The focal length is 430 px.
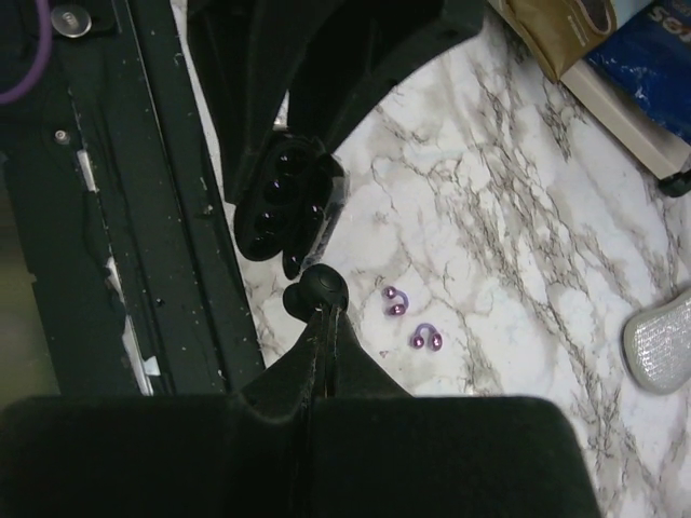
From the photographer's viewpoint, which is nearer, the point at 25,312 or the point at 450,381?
the point at 25,312

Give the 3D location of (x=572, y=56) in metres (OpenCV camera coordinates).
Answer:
(0.224, -0.204, 0.418)

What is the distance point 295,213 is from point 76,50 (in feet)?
1.006

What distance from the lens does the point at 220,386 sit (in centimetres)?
36.7

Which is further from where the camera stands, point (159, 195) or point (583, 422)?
point (583, 422)

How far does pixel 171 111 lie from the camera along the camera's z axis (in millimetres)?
377

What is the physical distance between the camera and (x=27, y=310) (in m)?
0.333

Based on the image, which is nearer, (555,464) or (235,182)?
(555,464)

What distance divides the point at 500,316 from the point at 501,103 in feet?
0.760

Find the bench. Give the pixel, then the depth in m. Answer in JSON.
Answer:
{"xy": [507, 216], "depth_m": 0.450}

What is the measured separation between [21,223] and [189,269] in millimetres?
134

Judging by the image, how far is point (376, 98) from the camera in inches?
6.78

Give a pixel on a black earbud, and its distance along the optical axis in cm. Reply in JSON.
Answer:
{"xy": [315, 289], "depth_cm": 14.5}

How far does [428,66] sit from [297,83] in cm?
29.3

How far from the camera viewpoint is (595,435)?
0.452 m

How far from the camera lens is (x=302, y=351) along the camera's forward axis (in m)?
0.103

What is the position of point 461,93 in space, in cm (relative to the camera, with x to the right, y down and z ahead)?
(12.0, -17.9, 44.9)

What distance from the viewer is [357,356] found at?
9.9 cm

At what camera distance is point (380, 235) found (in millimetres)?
413
